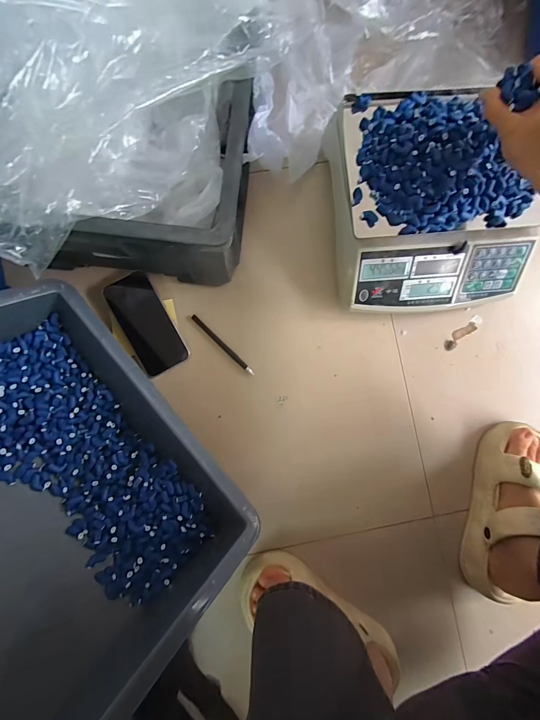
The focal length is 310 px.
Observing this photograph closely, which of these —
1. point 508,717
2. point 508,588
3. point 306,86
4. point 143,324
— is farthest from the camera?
point 143,324

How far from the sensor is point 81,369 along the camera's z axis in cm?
43.1

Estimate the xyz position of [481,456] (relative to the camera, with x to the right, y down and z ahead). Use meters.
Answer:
(0.329, 0.149, 0.483)

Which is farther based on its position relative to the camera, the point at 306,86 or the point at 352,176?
the point at 306,86

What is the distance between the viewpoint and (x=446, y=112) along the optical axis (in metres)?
0.40

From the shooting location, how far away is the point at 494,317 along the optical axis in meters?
0.50

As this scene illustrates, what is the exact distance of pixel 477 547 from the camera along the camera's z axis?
0.46 meters

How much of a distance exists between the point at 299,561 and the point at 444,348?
0.41m

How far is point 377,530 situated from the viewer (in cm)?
49.4

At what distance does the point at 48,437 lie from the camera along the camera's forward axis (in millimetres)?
400

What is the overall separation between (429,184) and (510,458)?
0.39m

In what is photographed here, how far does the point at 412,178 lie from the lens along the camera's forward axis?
385mm

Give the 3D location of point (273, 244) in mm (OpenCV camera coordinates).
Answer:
(6, -204, 538)

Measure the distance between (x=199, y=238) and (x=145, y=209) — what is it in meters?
0.10

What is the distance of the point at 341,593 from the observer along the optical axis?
1.548ft

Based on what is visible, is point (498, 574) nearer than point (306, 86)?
Yes

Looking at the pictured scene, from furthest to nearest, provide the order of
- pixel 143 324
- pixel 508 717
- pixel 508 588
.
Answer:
pixel 143 324 → pixel 508 588 → pixel 508 717

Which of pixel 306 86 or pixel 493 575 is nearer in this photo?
pixel 493 575

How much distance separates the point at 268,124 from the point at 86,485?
61.4 cm

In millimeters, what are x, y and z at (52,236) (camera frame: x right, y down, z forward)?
(-223, -126, 311)

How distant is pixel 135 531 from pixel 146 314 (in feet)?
1.42

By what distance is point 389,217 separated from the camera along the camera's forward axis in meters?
0.40

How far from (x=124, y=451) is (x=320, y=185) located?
52.8 cm
